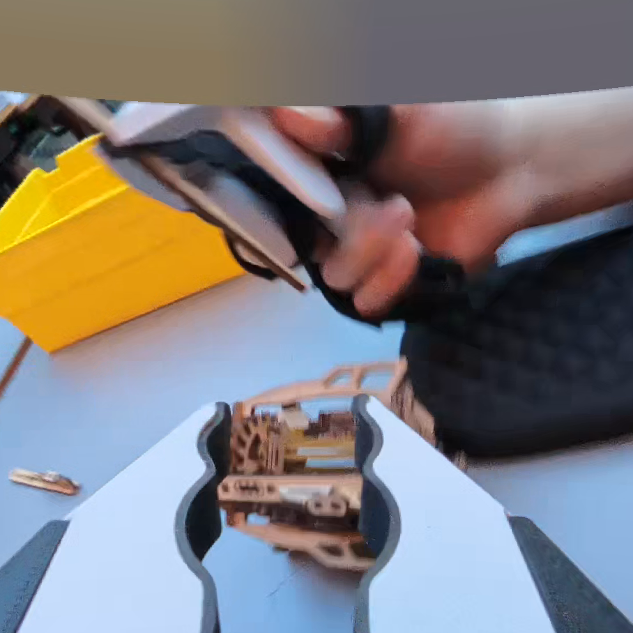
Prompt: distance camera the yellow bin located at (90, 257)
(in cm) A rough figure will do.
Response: 47 cm

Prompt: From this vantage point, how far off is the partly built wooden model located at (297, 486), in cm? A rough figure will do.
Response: 19 cm

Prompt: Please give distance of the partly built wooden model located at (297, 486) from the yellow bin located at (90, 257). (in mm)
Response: 347 mm

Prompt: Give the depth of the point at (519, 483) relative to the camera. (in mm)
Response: 230 mm

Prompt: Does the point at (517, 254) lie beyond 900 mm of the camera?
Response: Nope

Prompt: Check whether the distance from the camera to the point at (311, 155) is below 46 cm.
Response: Yep

